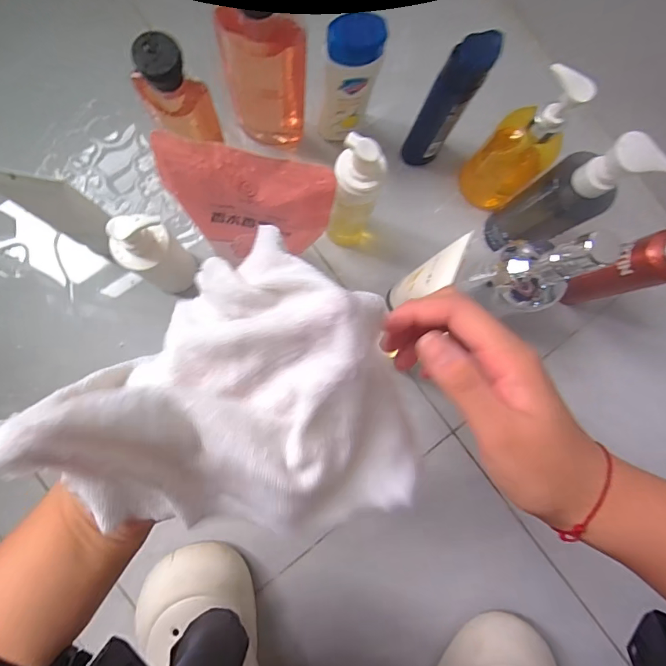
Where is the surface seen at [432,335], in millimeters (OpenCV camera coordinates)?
(50, 1, 211)

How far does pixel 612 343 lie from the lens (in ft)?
1.736

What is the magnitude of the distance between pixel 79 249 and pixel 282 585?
0.453 m

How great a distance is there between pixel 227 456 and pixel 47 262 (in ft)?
1.403

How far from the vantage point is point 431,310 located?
22.7cm

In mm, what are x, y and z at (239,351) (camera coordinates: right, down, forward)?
(-44, 9, 198)

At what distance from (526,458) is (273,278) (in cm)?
14.7

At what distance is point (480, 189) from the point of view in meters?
0.497

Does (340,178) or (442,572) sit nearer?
(340,178)

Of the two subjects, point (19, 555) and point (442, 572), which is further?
point (442, 572)

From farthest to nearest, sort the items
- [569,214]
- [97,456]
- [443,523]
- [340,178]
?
[443,523] → [569,214] → [340,178] → [97,456]

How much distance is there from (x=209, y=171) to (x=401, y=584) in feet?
1.566

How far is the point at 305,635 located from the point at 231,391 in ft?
1.294

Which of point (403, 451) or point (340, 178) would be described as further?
point (340, 178)

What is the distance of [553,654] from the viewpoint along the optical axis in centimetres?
46.2

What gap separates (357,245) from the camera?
1.699 feet

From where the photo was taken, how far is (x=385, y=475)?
9.55 inches

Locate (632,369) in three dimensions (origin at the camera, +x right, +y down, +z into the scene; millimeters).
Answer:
(378, 47, 531)

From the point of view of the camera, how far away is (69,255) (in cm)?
49.3

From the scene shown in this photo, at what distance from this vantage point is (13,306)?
0.478 metres

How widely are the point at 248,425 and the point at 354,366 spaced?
0.057 m

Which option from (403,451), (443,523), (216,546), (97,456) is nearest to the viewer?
(97,456)

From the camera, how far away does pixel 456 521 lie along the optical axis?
1.623 ft
